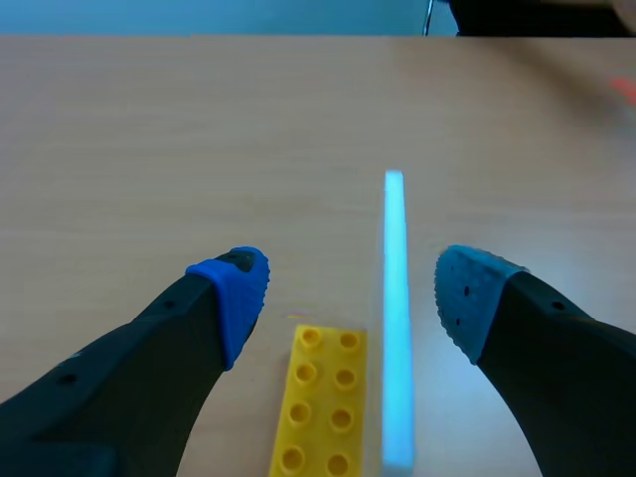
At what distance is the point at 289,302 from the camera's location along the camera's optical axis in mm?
204

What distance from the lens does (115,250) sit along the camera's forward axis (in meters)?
0.22

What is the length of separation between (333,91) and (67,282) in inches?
10.02

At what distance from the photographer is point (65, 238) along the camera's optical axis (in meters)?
0.23

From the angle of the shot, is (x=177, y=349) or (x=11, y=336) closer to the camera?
(x=177, y=349)

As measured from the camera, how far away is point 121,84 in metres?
0.35

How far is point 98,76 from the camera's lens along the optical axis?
0.36 m

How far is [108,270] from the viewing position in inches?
8.47

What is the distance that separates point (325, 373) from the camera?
0.527 feet

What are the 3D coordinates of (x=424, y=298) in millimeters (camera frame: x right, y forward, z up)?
(55, 207, -27)

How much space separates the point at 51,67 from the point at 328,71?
26.3 cm

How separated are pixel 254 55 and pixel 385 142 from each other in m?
0.19

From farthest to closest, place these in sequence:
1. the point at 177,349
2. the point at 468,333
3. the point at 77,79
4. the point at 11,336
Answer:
the point at 77,79, the point at 11,336, the point at 468,333, the point at 177,349

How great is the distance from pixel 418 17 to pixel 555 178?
69.8cm

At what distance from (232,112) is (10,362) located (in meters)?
0.23

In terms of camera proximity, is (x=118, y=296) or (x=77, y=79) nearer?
(x=118, y=296)

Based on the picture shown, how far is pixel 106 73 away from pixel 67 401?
38.7 centimetres

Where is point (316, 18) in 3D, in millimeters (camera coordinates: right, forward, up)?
(-11, 800, 471)

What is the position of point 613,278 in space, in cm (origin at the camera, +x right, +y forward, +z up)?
(16.4, 21.8, -1.8)

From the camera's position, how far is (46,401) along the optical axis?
6.3 centimetres

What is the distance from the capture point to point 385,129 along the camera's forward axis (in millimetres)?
308

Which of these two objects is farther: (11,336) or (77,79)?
(77,79)

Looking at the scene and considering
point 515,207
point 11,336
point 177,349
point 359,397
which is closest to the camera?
point 177,349
